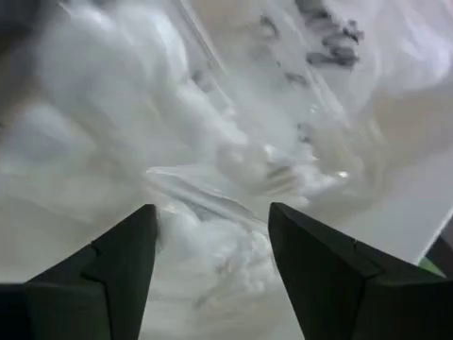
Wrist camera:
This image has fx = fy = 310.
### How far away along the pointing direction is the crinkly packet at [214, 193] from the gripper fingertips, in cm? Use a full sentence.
Counting only the direction the gripper points, the crinkly packet at [214, 193] is ahead of the jaw tips by 2.2 centimetres.

